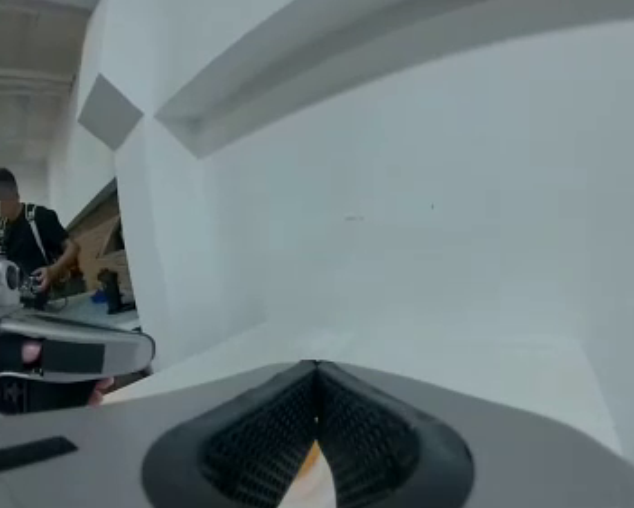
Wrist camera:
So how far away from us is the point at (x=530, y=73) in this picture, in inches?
12.8in
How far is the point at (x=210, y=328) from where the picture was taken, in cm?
92.3cm
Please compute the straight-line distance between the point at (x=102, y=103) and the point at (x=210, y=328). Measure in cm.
87.5cm
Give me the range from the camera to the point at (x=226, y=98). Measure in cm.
74.8cm
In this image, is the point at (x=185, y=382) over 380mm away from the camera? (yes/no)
yes
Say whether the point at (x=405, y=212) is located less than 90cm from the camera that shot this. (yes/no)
yes
